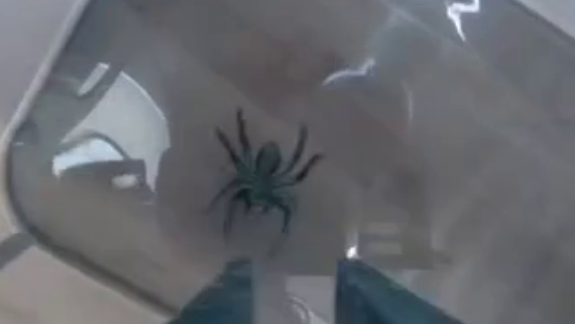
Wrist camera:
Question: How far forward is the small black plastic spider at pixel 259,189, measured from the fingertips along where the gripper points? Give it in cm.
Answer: 5.1

